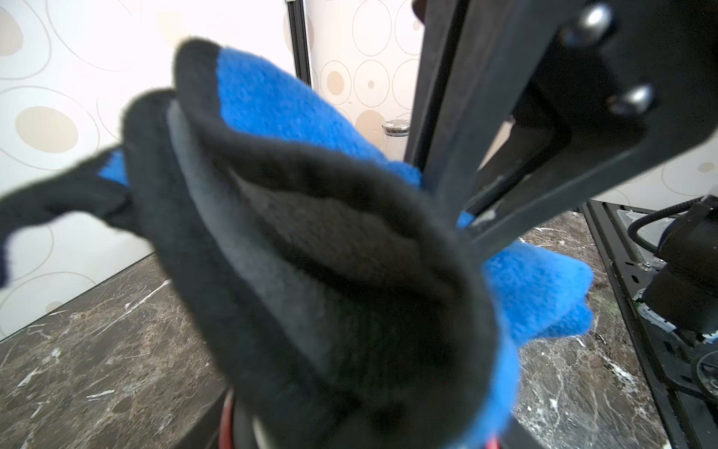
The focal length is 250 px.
the spot at (110,286) distance from lens: 15.7 in
the spot at (162,399) depth estimate: 10.5 in
measured depth of the spot at (629,385): 10.4 in
direct distance the spot at (242,119)–the spot at (110,286): 19.9 in
camera distance difference the spot at (110,125) vs the spot at (242,119): 13.6 in
